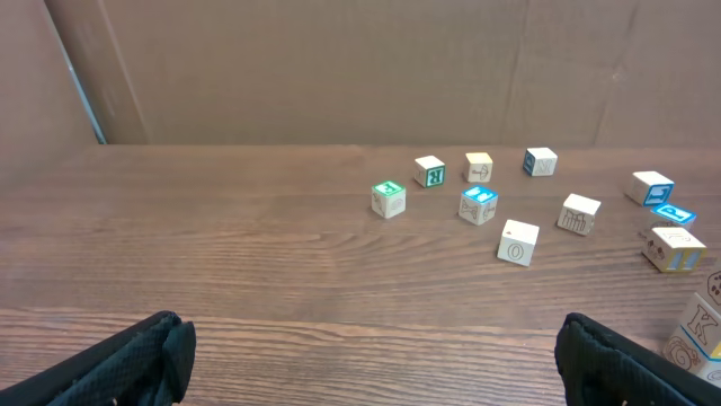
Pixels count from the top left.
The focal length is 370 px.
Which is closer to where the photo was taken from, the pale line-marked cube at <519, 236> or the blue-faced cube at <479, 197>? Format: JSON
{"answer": "pale line-marked cube"}
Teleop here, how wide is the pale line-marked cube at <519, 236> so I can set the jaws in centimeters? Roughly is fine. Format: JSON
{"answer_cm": 3}
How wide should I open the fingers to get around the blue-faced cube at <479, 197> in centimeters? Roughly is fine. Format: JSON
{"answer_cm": 4}
